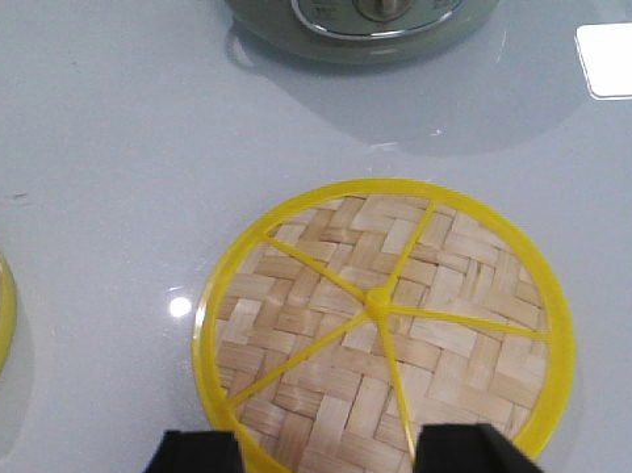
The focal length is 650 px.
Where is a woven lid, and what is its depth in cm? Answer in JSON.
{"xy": [380, 309], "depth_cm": 36.1}
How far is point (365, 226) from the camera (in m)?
0.404
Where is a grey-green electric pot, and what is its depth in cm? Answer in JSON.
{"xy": [344, 32], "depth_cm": 45.0}
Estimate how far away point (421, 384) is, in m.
0.346
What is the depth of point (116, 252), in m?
0.440
